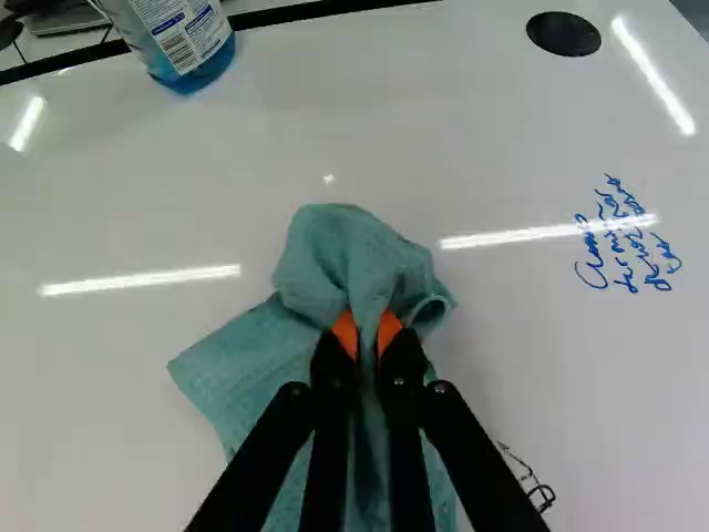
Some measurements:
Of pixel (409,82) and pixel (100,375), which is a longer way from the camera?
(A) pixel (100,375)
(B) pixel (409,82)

B

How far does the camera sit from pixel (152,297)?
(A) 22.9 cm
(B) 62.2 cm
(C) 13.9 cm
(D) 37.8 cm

A

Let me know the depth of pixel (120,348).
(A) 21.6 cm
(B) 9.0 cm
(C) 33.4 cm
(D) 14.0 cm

A

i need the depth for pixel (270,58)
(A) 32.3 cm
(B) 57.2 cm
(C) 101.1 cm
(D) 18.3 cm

A

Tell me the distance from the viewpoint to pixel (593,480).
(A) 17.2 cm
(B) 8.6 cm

A

